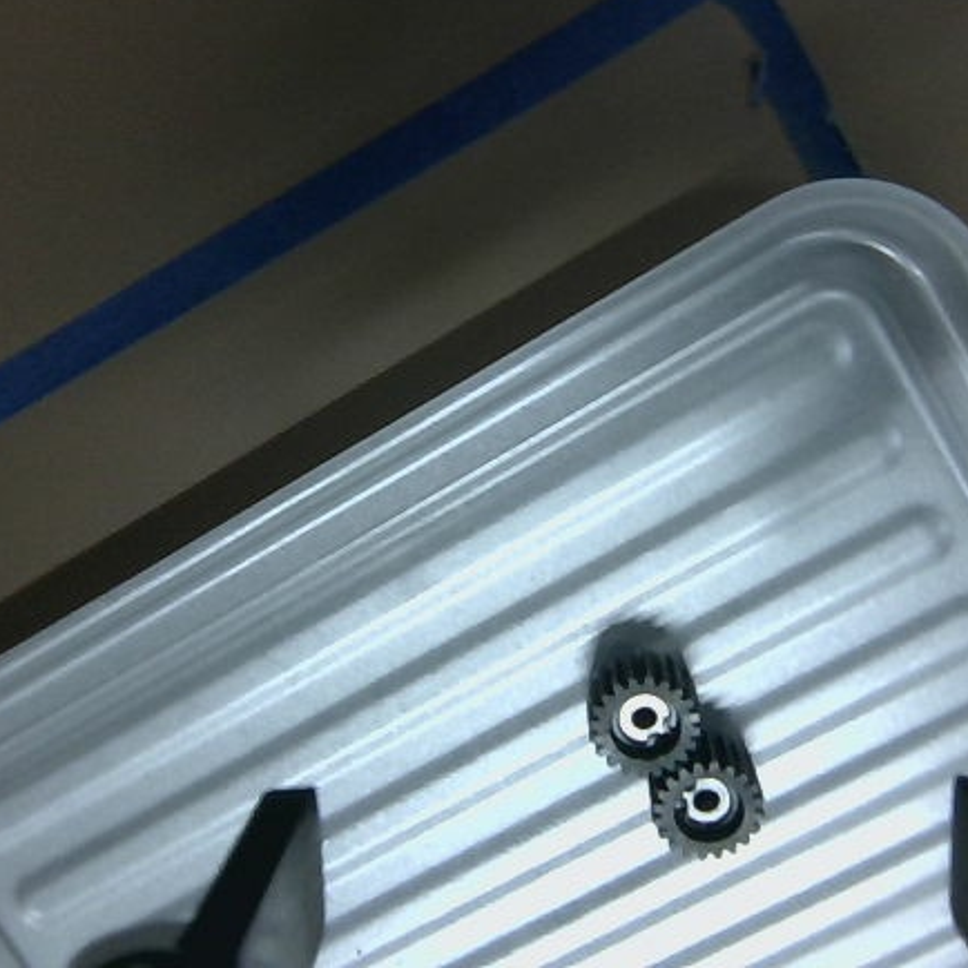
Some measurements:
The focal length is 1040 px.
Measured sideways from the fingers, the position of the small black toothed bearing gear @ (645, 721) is 0.006 m to the right.
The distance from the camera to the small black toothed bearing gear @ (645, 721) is 0.200 m.
